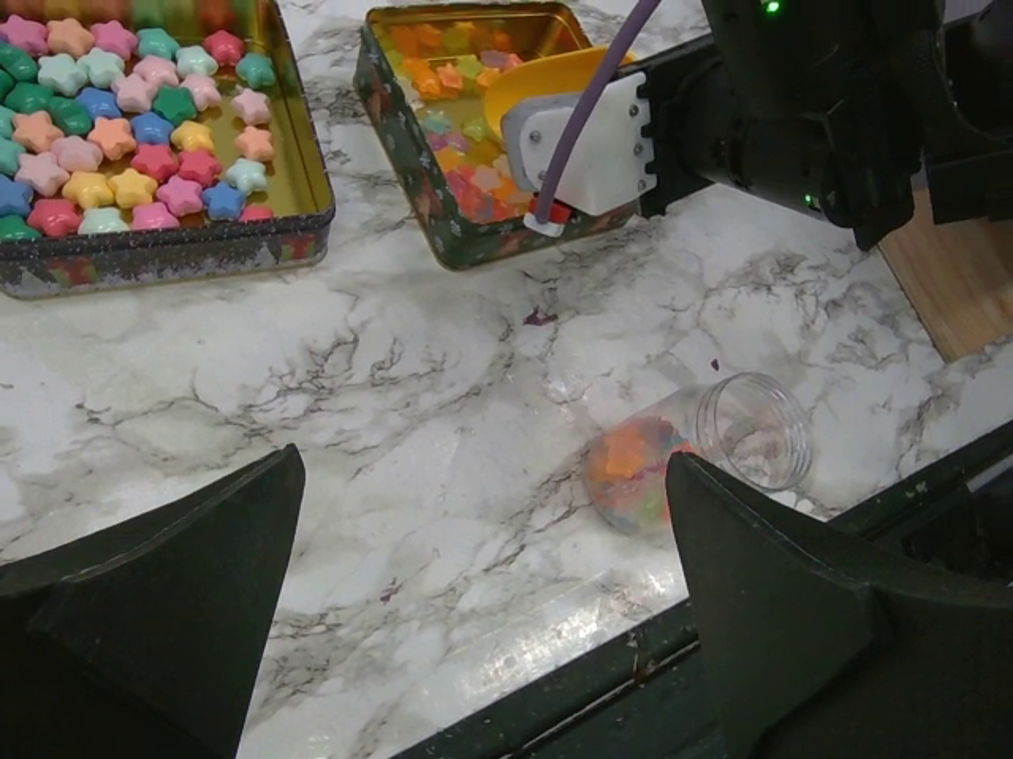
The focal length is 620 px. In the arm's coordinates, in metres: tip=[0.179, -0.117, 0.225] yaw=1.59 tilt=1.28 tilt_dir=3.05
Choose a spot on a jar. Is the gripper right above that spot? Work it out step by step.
Jar: pixel (630, 465)
Where the gripper would land: (360, 563)
Gap right in the image: about 0.141 m
Gap up in the image: about 0.053 m
Image right, in the arm's axes = (cos(yaw), sin(yaw)) = (cos(1.59), sin(1.59)) = (-0.019, 1.000)
Image up, in the arm's axes = (-sin(yaw), cos(yaw)) = (-1.000, -0.019)
Move = gap right * image right + gap up * image up = 0.141 * (-0.019, 1.000) + 0.053 * (-1.000, -0.019) = (-0.056, 0.140) m
Goal = tip + move = (0.179, -0.117) + (-0.056, 0.140) = (0.123, 0.023) m
Distance to move = sqrt((-0.056)^2 + 0.140^2) = 0.151 m
Lined up (within 0.02 m)? 0.151 >= 0.02, so no
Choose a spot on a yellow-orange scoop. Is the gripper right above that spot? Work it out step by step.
Yellow-orange scoop: pixel (567, 71)
Where the gripper would land: (360, 563)
Gap right in the image: about 0.099 m
Gap up in the image: about 0.315 m
Image right, in the arm's axes = (cos(yaw), sin(yaw)) = (cos(1.59), sin(1.59)) = (-0.019, 1.000)
Image up, in the arm's axes = (-sin(yaw), cos(yaw)) = (-1.000, -0.019)
Move = gap right * image right + gap up * image up = 0.099 * (-0.019, 1.000) + 0.315 * (-1.000, -0.019) = (-0.317, 0.093) m
Goal = tip + move = (0.179, -0.117) + (-0.317, 0.093) = (-0.138, -0.024) m
Distance to move = sqrt((-0.317)^2 + 0.093^2) = 0.330 m
Lined up (within 0.02 m)? 0.330 >= 0.02, so no
